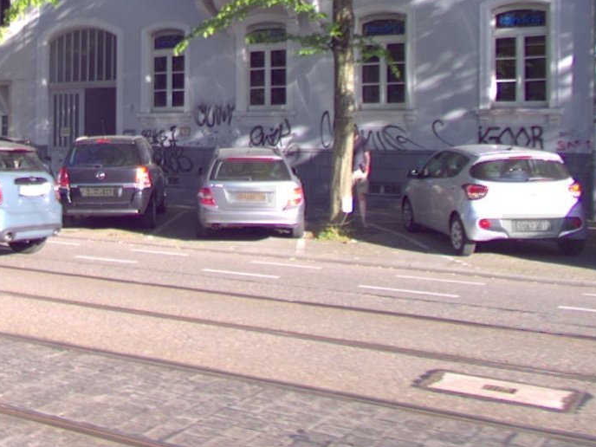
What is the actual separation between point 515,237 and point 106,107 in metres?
15.7

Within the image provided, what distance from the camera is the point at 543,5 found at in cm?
1805

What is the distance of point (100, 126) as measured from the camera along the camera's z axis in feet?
83.1

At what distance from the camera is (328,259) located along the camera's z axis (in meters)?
12.9

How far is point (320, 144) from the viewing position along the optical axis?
19.7m

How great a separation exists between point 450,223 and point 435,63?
5.88 metres

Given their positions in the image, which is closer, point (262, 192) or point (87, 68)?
point (262, 192)

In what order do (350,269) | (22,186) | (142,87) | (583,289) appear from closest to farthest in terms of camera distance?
(22,186), (583,289), (350,269), (142,87)

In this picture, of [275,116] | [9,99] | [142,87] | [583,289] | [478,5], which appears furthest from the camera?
[9,99]

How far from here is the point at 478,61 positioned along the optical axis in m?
18.4

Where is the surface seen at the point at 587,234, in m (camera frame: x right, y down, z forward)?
(3.75, 0.07, 13.08)

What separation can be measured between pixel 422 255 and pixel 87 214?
522 centimetres

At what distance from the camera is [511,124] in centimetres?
1834

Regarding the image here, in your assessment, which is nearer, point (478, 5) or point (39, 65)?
point (478, 5)

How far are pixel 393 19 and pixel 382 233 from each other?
5593mm

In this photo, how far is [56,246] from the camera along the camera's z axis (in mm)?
9978

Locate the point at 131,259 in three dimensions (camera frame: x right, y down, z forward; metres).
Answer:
(-2.32, 0.52, 12.16)

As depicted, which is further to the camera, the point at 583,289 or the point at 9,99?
the point at 9,99

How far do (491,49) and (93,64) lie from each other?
9.68 m

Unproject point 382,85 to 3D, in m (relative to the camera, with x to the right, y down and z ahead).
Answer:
(1.74, -2.90, 19.36)

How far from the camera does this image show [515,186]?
12.9m

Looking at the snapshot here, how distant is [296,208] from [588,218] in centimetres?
395

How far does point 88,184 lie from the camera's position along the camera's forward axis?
419 inches
